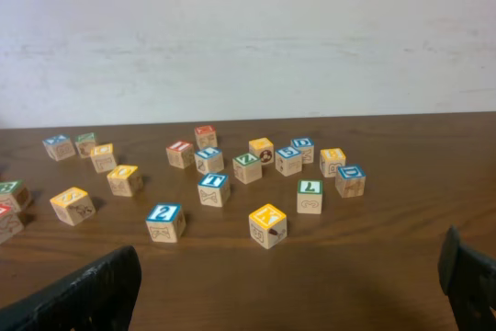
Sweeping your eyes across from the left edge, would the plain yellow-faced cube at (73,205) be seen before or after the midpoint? Before
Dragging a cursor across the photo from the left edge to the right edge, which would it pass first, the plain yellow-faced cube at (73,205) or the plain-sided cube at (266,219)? The plain yellow-faced cube
